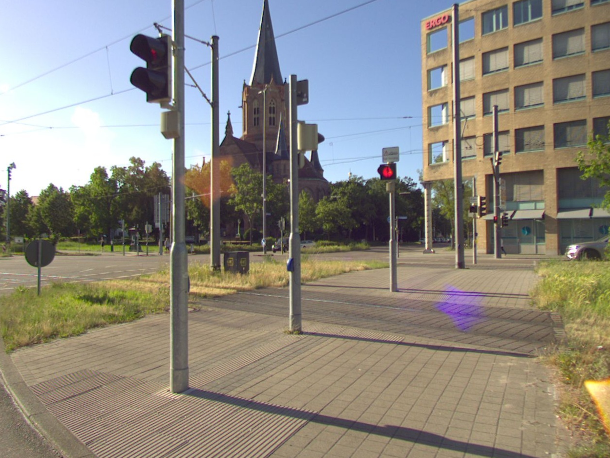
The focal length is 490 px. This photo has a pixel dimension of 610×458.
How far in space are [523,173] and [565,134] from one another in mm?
4240

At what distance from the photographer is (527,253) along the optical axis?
138 ft

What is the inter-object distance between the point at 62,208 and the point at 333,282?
5154 cm

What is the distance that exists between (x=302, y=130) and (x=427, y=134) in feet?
142

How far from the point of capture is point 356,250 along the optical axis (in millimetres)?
64178

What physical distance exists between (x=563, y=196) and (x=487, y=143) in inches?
292

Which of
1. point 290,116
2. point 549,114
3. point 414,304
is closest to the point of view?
point 290,116

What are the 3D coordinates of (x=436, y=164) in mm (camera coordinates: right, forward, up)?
(15250, 57741, 7299)

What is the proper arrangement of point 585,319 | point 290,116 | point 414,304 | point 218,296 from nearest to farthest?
point 290,116
point 585,319
point 414,304
point 218,296

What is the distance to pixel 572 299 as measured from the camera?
9579 millimetres

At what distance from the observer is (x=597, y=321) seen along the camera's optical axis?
26.0 ft

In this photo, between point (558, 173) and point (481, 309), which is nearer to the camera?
point (481, 309)

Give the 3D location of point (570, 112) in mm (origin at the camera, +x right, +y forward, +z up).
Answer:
(20660, 39476, 8887)

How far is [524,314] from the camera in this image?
8.61 metres

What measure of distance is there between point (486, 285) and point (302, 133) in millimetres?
7934

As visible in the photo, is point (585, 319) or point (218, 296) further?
point (218, 296)

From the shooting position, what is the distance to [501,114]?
1681 inches

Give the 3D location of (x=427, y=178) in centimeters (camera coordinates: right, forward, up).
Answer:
(1171, 4779, 471)

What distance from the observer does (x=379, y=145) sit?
38.3 feet

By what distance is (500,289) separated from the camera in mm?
12001

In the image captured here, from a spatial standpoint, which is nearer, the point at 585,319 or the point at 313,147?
the point at 313,147

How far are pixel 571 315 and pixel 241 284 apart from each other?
25.0ft

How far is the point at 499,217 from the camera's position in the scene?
127 feet
